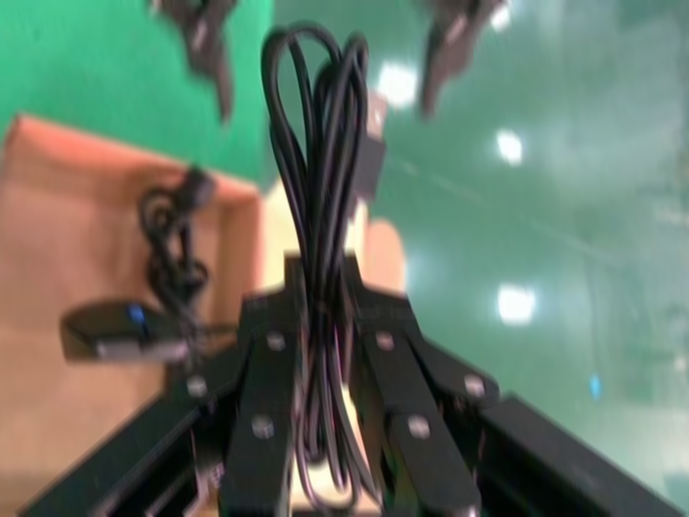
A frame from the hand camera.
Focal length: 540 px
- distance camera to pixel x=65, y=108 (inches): 14.0
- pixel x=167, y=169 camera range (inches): 13.8
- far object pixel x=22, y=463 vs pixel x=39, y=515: pixel x=22, y=463
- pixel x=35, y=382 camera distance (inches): 12.1
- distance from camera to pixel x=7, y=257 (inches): 12.2
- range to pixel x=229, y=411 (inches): 4.0
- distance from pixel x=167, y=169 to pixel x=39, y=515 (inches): 12.1
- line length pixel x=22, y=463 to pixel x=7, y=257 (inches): 4.9
